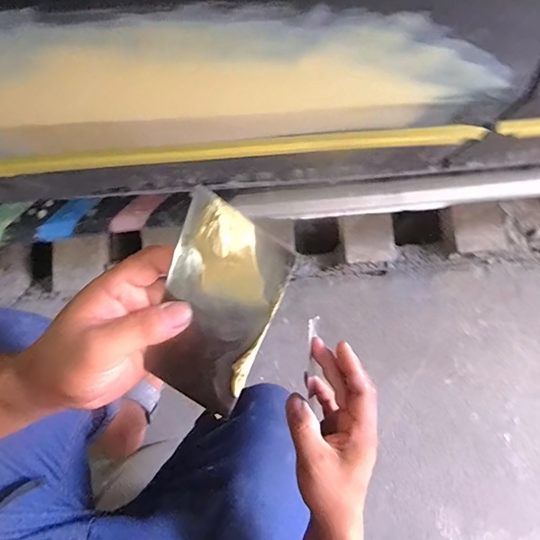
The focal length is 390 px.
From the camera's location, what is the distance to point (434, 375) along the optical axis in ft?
2.469

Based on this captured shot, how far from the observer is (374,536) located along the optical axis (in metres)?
0.706

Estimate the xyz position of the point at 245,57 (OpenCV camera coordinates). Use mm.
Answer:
(-16, -136, 251)

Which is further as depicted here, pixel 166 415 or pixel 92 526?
pixel 166 415

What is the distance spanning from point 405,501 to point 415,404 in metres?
0.173

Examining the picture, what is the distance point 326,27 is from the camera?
240mm

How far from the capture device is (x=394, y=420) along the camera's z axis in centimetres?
74.5

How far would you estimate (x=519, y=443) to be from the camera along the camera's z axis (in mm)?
738

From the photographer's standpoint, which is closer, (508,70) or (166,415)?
(508,70)

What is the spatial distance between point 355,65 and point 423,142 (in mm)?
128

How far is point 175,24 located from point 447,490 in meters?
0.838

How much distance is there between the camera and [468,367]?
0.763 m

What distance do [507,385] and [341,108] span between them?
27.96 inches

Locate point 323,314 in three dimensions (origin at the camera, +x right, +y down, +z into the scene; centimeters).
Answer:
(10.6, 8.7, 77.9)

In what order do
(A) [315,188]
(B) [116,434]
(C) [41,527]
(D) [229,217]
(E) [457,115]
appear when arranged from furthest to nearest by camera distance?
(B) [116,434], (A) [315,188], (C) [41,527], (E) [457,115], (D) [229,217]

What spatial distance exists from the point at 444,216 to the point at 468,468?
484 millimetres

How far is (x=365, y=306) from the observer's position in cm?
78.8

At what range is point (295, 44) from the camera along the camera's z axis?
0.809 ft

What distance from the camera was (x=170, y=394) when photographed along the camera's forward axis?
824mm

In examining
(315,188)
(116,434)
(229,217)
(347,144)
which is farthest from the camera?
(116,434)

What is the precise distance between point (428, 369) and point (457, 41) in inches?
24.82

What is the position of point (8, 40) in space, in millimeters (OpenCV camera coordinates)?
(-151, -133, 227)

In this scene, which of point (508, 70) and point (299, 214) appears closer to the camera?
point (508, 70)
